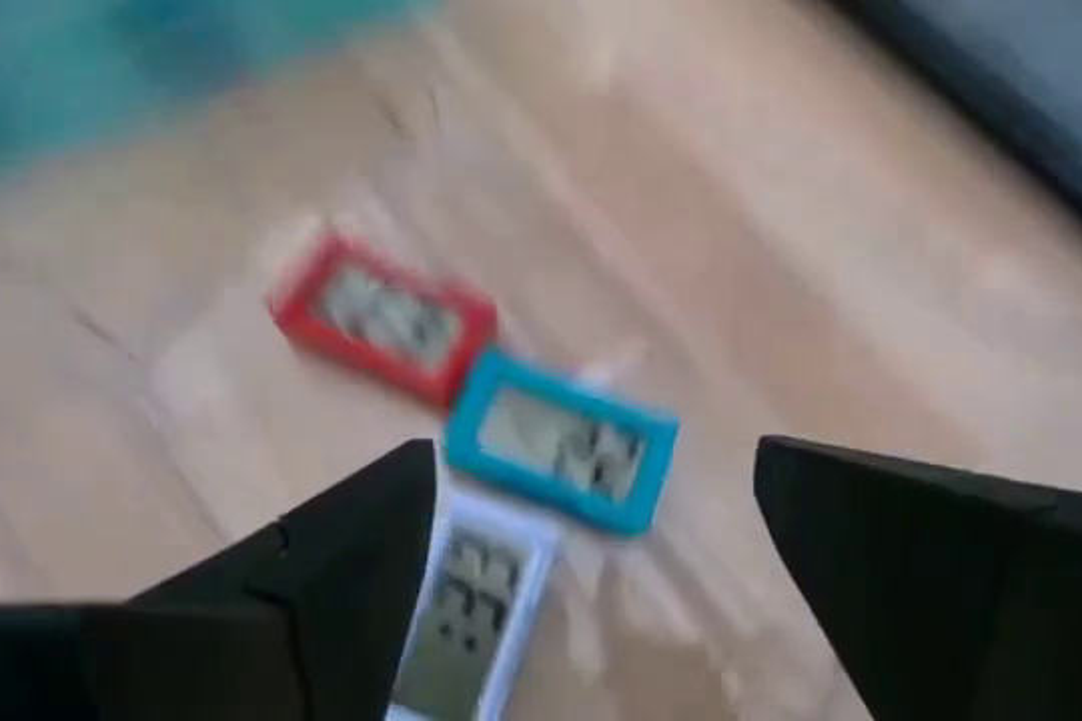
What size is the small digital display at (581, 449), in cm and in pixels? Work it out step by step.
Physical size ~ 4.6 cm
Opposite edges: (485, 414), (635, 470)
Size in pixels = sqrt((635 - 485)**2 + (470 - 414)**2) = 160 px
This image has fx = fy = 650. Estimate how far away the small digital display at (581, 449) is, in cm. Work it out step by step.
Distance from the camera = focal length * physical size / size in pixels = 650 * 4.6 / 160 = 18.7 cm
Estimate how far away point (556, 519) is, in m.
0.197
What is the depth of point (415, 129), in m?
0.255
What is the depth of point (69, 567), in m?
0.186
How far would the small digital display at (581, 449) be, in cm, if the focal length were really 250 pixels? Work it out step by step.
Distance from the camera = focal length * physical size / size in pixels = 250 * 4.6 / 160 = 7.2 cm
